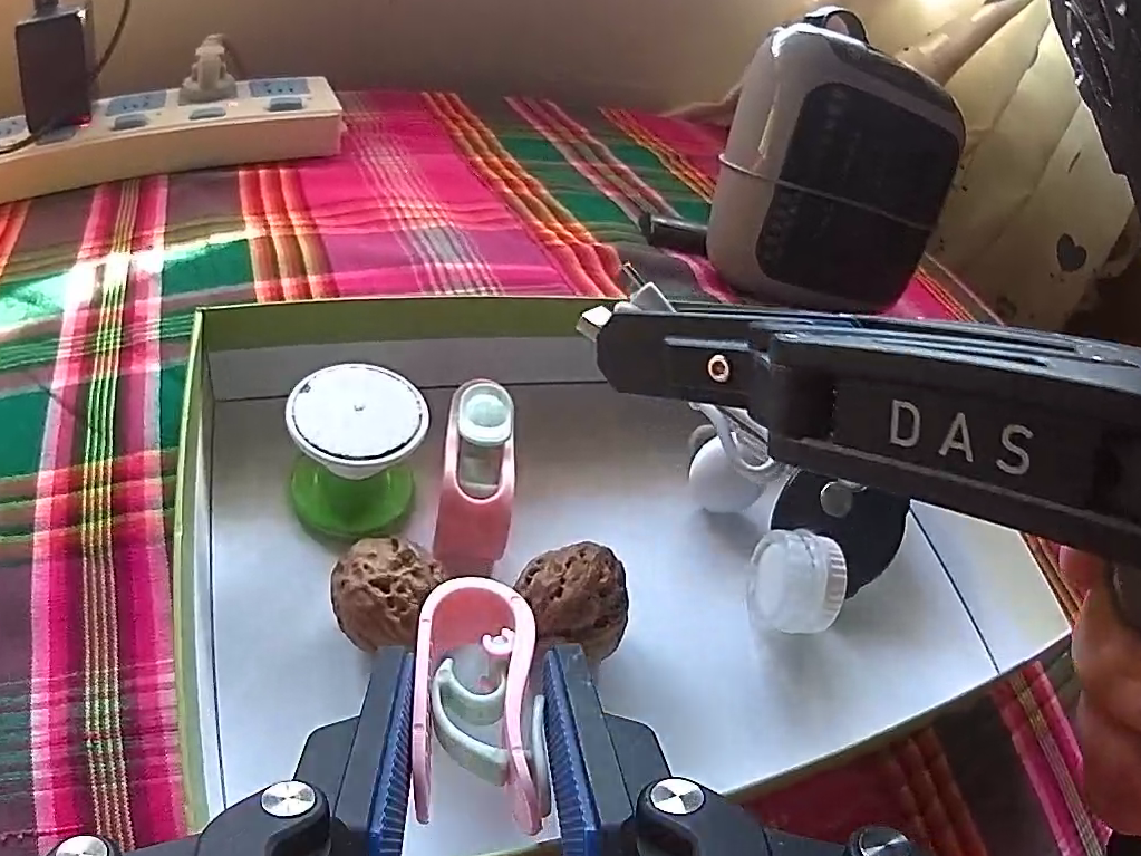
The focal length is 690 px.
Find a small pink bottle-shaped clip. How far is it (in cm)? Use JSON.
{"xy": [473, 525], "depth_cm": 16.5}
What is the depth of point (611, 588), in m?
0.147
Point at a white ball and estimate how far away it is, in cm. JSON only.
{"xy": [721, 490], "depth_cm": 19.3}
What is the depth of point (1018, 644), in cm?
17.2
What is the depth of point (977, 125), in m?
0.458
